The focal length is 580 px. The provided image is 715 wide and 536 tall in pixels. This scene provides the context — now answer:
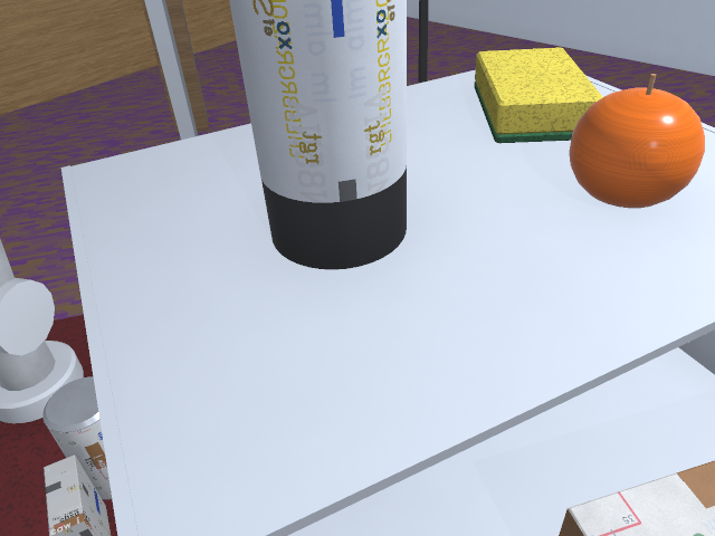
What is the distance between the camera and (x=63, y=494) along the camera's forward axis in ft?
1.658

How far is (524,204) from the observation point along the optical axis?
333mm

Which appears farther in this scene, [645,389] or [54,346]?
[54,346]

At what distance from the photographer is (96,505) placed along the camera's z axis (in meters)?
0.553

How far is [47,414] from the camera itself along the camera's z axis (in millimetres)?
536

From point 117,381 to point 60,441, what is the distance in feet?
1.185

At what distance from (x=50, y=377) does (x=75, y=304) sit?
4.314ft

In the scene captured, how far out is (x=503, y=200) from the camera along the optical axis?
338 mm

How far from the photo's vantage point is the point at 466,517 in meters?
0.372

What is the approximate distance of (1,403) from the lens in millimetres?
664

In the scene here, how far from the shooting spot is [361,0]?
0.724 feet

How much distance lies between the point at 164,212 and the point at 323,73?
0.161 metres

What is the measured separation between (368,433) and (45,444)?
1.926 feet

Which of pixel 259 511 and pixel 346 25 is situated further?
pixel 346 25

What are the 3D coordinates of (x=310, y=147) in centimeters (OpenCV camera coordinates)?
(-2.1, -5.3, 25.4)

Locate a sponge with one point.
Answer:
(532,94)

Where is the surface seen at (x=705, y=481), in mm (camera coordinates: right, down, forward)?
(171, 105, 284)

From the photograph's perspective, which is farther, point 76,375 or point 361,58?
point 76,375
